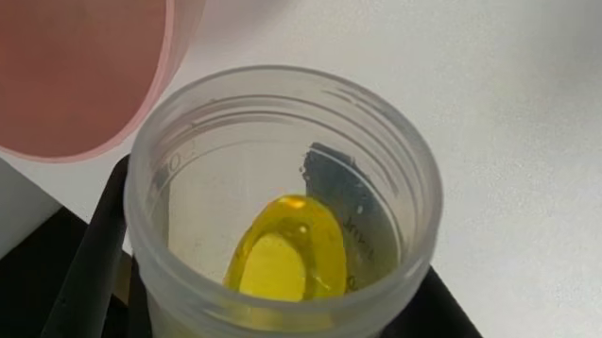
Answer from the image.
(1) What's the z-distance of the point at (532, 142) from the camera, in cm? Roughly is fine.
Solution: 24 cm, roughly.
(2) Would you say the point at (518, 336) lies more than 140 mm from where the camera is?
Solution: Yes
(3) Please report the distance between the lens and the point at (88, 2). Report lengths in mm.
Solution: Looks like 257 mm.
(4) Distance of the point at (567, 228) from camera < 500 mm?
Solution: Yes
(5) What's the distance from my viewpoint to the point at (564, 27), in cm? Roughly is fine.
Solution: Approximately 22 cm.
